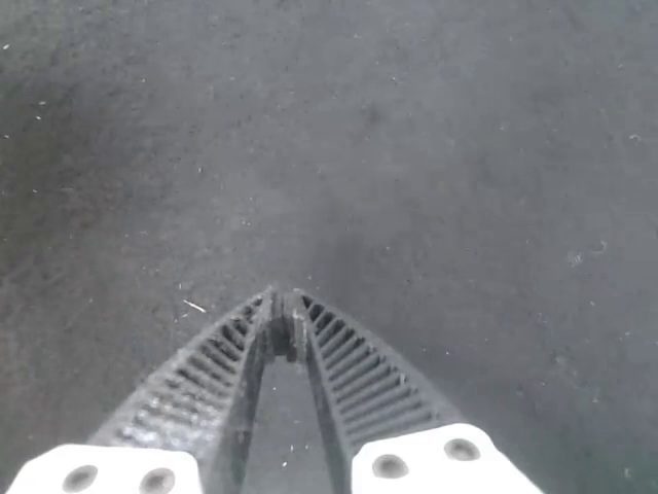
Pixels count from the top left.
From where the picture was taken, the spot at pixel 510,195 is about 16.8cm away.
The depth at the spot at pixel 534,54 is 17.8cm.
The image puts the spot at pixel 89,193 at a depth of 17.1cm.
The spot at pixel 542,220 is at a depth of 16.6cm.
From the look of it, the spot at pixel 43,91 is 18.0cm from the camera.
